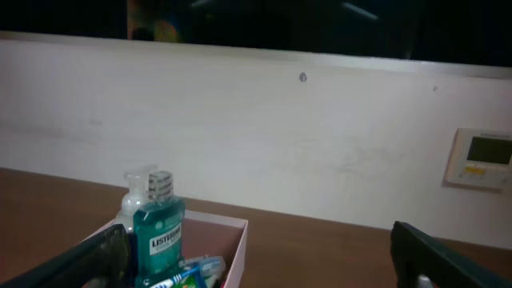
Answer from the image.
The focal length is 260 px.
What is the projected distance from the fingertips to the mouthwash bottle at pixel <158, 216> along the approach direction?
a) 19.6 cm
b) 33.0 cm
a) 19.6 cm
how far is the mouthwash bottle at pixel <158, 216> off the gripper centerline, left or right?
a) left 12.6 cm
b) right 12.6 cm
a) left 12.6 cm
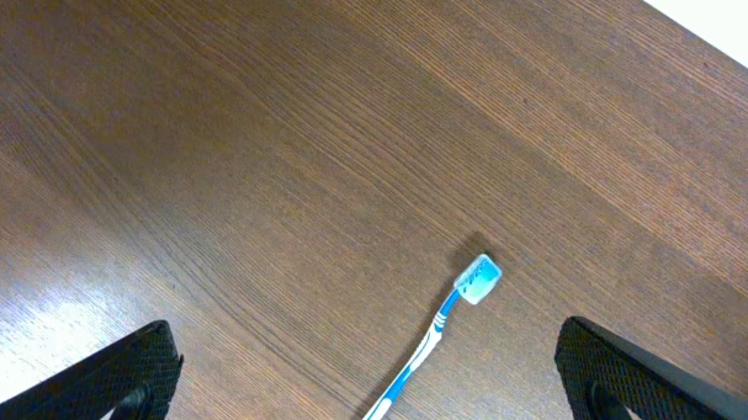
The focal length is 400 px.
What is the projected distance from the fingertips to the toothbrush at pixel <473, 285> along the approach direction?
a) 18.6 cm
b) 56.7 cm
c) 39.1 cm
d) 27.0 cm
a) 18.6 cm
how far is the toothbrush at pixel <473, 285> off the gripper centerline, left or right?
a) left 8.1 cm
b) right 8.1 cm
b) right 8.1 cm
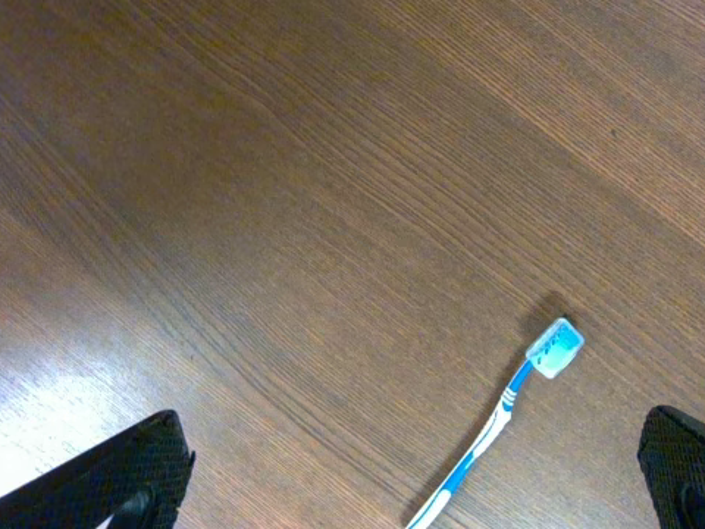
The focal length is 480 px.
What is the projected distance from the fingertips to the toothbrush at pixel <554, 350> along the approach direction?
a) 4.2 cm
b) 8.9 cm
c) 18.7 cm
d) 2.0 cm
c) 18.7 cm
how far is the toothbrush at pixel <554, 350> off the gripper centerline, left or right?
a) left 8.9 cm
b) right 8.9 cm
b) right 8.9 cm
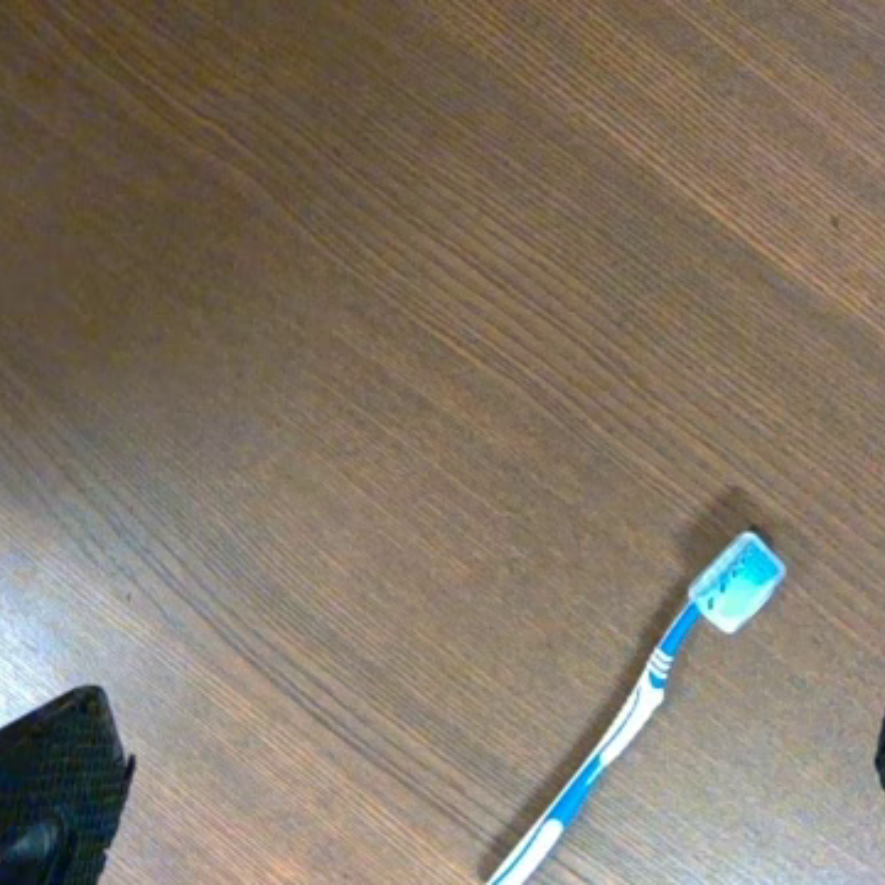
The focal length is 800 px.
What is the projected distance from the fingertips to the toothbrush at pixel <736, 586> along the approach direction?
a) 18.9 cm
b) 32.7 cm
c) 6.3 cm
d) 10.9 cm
a) 18.9 cm
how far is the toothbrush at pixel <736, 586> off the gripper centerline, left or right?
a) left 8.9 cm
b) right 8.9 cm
b) right 8.9 cm
